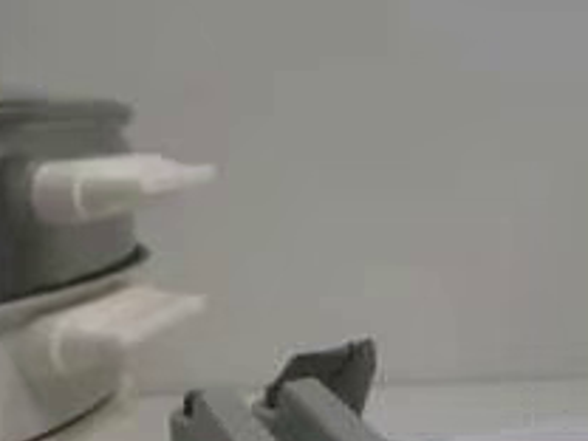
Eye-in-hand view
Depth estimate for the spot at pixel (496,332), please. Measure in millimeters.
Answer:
The camera is separated from the spot at pixel (496,332) by 705 mm.
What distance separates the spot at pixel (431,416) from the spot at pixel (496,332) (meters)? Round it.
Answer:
distance from the spot at pixel (431,416) to the spot at pixel (496,332) is roughly 0.10 m
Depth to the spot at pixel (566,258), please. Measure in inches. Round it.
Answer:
The spot at pixel (566,258) sits 27 in from the camera.
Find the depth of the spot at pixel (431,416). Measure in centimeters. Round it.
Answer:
The distance from the camera to the spot at pixel (431,416) is 64 cm.
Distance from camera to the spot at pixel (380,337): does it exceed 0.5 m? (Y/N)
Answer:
Y
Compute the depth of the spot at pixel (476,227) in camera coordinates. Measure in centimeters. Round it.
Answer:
The range from the camera to the spot at pixel (476,227) is 70 cm.
